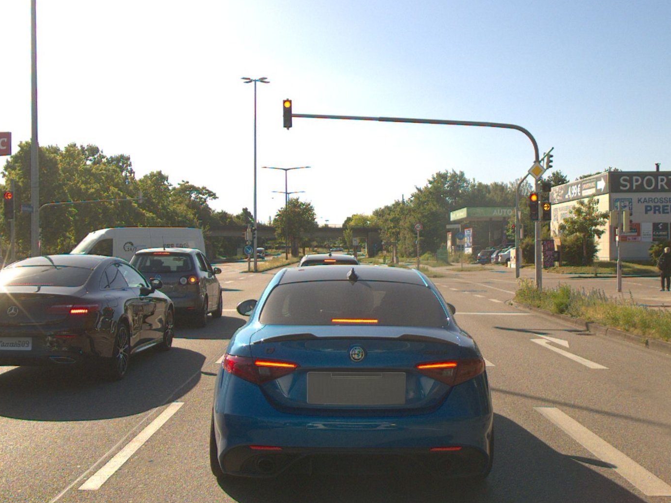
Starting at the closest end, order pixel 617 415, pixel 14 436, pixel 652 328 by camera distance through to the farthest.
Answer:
pixel 14 436 < pixel 617 415 < pixel 652 328

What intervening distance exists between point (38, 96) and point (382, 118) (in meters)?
11.2

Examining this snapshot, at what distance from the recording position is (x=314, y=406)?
4.54m

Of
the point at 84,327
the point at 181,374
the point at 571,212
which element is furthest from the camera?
the point at 571,212

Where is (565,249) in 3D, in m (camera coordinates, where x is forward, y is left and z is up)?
(54.57, -16.07, 0.11)

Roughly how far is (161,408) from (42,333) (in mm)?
1761

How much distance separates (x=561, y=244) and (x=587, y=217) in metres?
2.85

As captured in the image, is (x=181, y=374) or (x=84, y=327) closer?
(x=84, y=327)

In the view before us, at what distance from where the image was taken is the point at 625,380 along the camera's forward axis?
32.1 feet

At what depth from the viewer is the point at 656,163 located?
63.7 meters

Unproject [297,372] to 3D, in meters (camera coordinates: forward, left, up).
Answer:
(4.53, 0.22, -0.66)

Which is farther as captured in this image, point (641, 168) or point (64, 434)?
point (641, 168)

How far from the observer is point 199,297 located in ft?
52.2

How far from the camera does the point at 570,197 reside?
63.7 meters

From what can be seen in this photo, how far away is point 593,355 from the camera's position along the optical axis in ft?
40.6

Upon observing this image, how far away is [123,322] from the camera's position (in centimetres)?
958

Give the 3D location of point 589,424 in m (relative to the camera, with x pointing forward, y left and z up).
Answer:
(7.26, -2.36, -1.53)

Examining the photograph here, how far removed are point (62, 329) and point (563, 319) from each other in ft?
44.3

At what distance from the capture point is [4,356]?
8.54m

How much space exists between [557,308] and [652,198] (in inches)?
1556

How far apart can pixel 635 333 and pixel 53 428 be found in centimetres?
1104

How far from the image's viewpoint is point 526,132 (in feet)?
81.1

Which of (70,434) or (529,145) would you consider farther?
(529,145)
